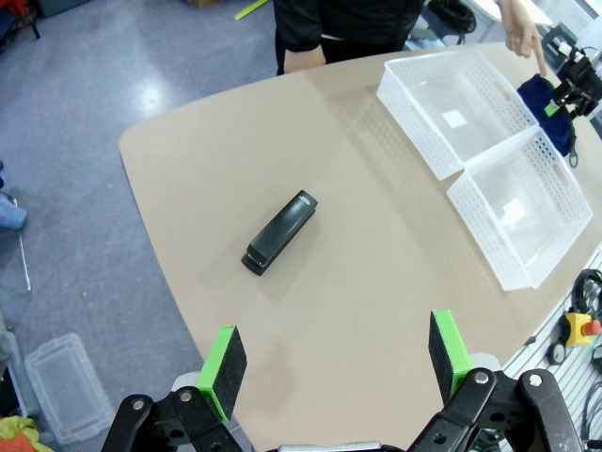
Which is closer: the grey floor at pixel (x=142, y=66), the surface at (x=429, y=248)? the surface at (x=429, y=248)
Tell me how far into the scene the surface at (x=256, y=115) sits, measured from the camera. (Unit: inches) 20 inches
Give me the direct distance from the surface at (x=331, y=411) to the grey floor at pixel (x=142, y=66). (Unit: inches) 77 inches
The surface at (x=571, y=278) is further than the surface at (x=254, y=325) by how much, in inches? 5 inches
